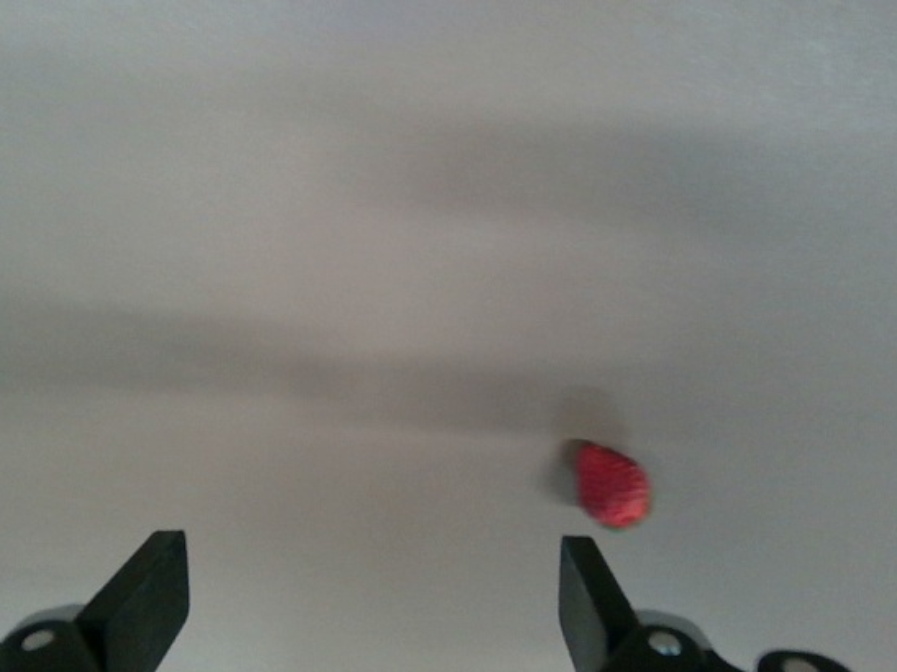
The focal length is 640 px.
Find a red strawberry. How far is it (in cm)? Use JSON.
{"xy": [612, 482], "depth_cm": 26.8}
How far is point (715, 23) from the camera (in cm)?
22.0
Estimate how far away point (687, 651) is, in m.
0.101
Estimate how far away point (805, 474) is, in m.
0.295
